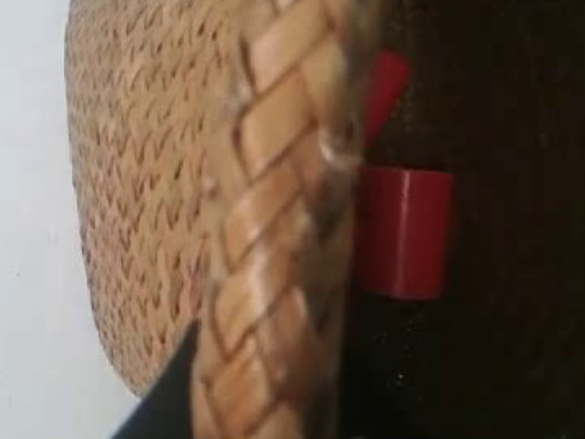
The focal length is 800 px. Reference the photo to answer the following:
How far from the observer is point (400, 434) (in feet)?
0.28

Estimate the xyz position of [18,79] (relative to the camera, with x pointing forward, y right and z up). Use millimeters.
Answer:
(409, -142, 73)

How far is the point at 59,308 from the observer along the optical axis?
1.256 feet

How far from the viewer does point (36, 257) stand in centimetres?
38.6

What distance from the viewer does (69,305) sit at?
15.15 inches

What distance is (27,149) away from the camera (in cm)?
39.9

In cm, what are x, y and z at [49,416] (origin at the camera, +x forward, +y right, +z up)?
(36.7, -10.9, -8.9)

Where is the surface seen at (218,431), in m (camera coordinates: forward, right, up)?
(0.072, -0.006, -0.018)

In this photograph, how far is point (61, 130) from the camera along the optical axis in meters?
0.41

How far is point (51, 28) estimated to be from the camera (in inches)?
16.73

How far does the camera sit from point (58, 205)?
1.303 feet

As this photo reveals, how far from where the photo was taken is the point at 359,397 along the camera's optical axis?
0.309ft
